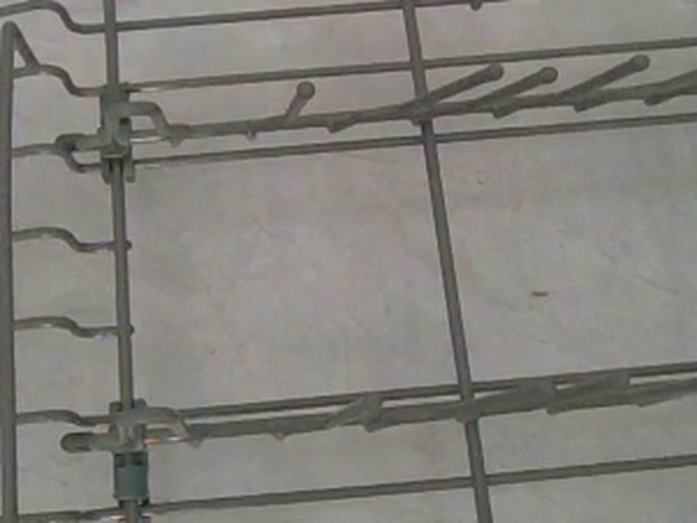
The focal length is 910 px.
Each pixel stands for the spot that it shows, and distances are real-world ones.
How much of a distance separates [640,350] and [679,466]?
0.138 ft

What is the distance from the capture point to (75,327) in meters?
0.318

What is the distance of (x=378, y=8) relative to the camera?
36.9 cm

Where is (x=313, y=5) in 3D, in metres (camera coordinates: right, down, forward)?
(-0.015, -0.106, 0.377)

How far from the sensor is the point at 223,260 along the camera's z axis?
0.340 m

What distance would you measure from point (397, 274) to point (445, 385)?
45 mm

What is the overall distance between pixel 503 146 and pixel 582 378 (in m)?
0.094

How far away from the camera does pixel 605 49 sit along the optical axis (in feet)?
1.206

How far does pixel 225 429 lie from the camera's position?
0.310 meters

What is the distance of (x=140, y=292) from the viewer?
33.4cm

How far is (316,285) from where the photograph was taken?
0.340 meters

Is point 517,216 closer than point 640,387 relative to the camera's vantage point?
No

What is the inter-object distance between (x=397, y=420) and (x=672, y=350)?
108 mm

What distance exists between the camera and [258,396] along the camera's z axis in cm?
32.6

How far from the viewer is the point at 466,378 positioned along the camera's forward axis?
331 mm

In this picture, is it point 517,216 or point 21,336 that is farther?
point 517,216

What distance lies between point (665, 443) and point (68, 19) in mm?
275

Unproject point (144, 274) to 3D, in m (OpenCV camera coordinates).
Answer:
(-0.077, 0.005, 0.336)

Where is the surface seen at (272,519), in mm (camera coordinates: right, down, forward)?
(-27, 89, 314)

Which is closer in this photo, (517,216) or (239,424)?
(239,424)

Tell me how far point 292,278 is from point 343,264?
20mm
